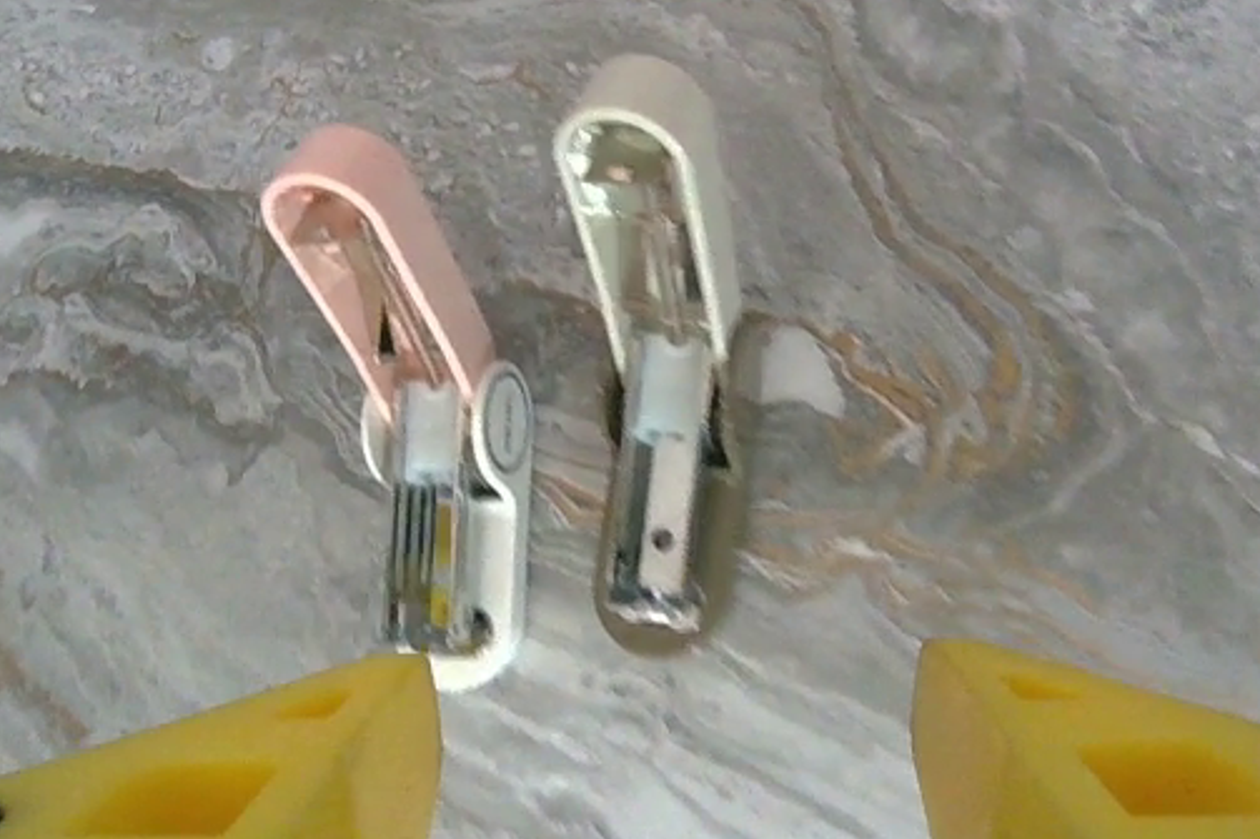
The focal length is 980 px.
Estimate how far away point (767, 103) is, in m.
0.22
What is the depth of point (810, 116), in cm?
21.3
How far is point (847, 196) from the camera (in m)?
0.21
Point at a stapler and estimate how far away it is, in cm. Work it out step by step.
Pixel: (447, 411)
Opposite edges: (344, 125), (500, 669)
Apparent size = √((500 − 344)² + (669 − 125)²) = 566 px
Actual size ≈ 11.2 cm
Depth = focal length × actual size / apparent size = 980 × 11.2 / 566 = 19.4 cm
